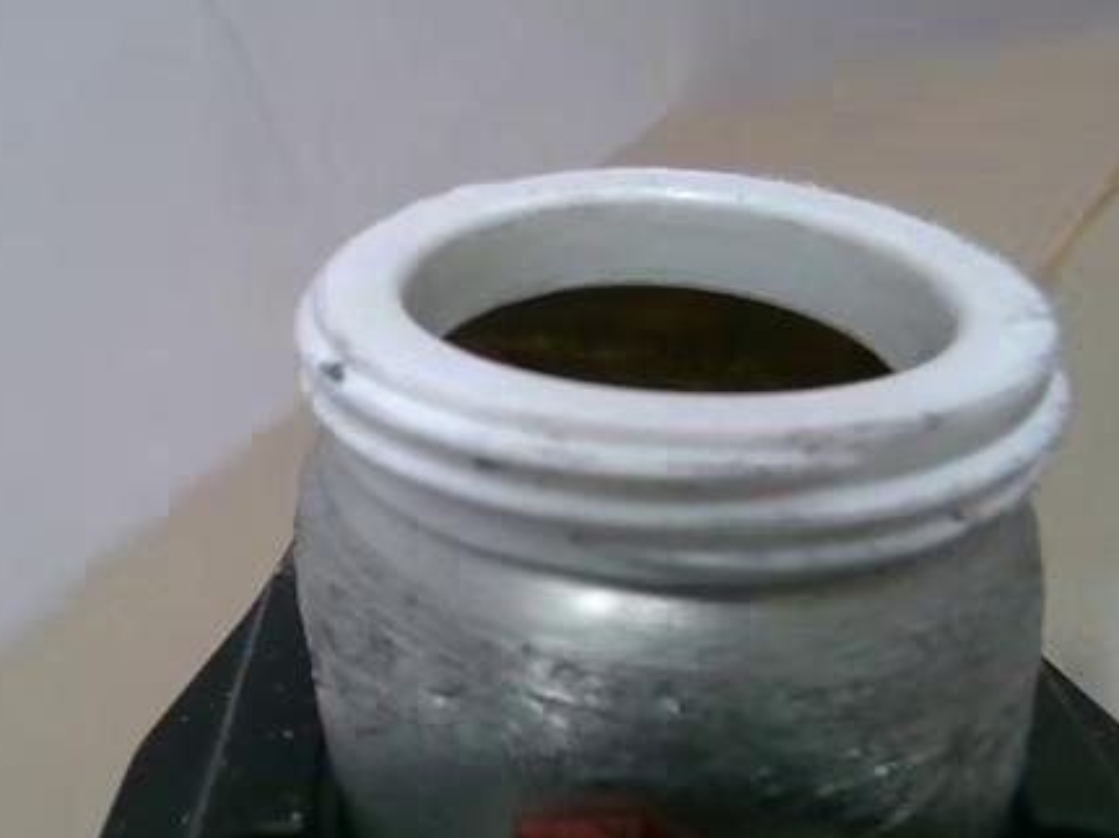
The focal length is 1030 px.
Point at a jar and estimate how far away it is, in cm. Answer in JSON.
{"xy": [728, 623], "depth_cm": 5.2}
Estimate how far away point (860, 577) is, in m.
0.053
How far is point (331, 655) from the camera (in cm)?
6.1
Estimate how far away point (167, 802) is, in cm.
6.0
